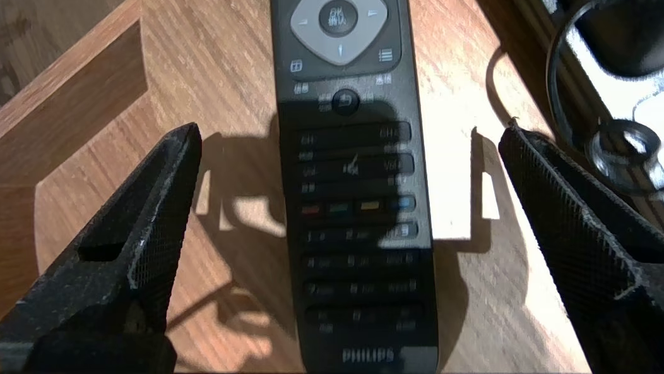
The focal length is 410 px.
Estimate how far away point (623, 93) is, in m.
0.121
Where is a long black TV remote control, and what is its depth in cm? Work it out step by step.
Pixel: (348, 98)
Opposite edges: (280, 151), (421, 140)
Apparent size = sqrt((421 - 280)^2 + (151 - 140)^2) = 141 px
True size ≈ 4.8 cm
Depth = focal length * true size / apparent size = 410 * 4.8 / 141 = 14.0 cm
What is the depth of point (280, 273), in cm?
15.7
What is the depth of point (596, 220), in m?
0.077
